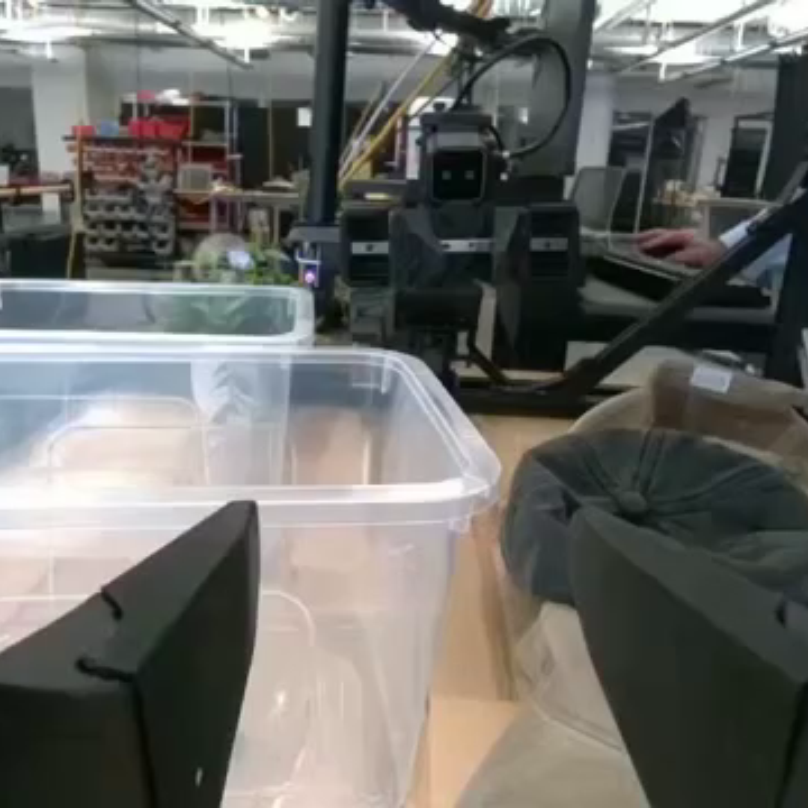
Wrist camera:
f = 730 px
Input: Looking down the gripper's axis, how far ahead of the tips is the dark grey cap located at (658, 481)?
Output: 281 millimeters
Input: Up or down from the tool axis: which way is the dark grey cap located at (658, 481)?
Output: Down
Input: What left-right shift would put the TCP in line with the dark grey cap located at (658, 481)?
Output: Right 161 millimeters
